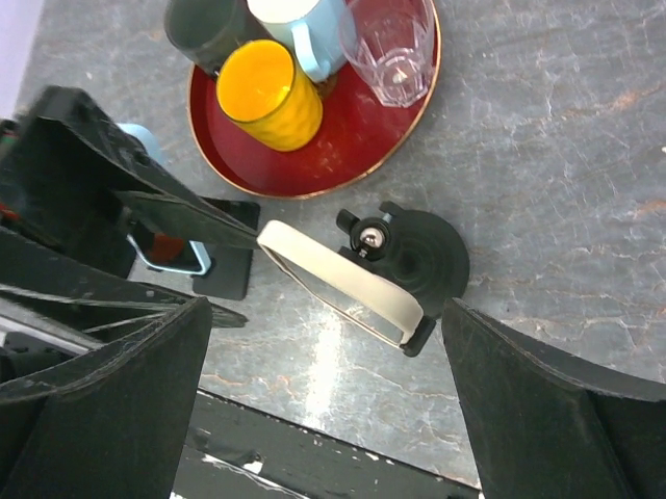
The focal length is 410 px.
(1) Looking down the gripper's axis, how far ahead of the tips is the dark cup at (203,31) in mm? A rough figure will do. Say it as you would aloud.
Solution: four hundred twenty millimetres
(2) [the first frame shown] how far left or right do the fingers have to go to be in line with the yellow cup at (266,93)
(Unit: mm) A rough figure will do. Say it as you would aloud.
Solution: left by fifty-eight millimetres
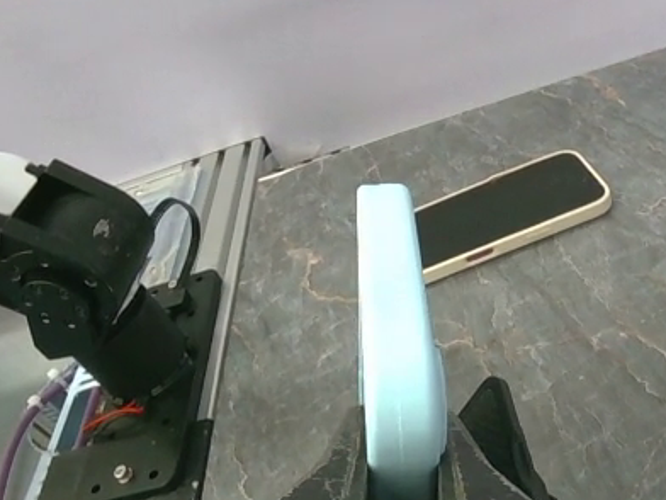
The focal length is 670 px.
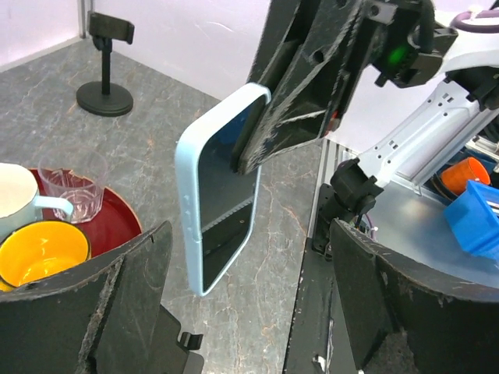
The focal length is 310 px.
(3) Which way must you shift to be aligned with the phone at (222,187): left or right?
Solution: left
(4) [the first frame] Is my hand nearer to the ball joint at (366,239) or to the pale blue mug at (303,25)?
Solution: the ball joint
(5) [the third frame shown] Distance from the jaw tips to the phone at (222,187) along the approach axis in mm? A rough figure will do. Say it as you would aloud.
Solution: thirty-two millimetres
